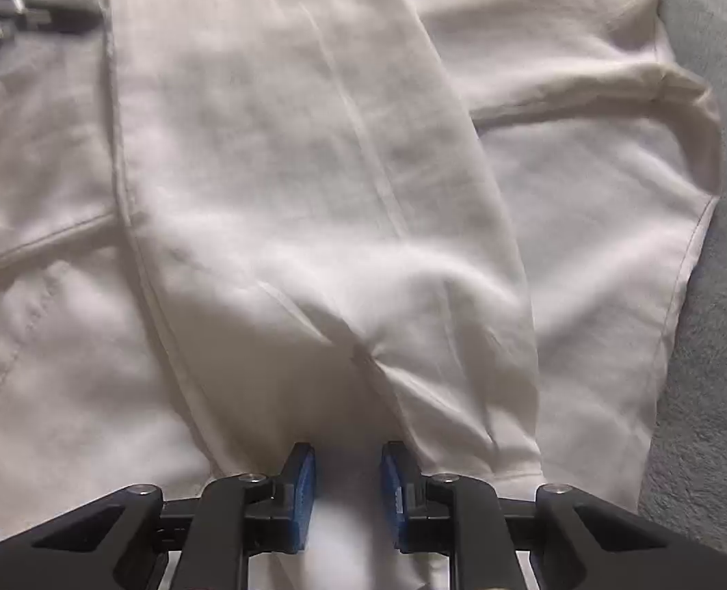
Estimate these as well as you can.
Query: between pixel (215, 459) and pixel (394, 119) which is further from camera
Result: Pixel (394, 119)
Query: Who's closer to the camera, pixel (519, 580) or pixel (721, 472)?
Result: Pixel (519, 580)
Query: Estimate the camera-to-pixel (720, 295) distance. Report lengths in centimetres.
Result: 18.6 centimetres
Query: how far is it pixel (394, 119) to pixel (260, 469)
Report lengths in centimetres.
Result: 14.3 centimetres
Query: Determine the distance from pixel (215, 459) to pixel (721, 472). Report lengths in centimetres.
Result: 19.4 centimetres
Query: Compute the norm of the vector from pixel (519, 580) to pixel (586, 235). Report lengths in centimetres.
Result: 16.3 centimetres
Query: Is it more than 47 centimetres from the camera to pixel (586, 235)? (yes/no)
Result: No
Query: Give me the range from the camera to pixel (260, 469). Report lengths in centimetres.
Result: 16.0 centimetres
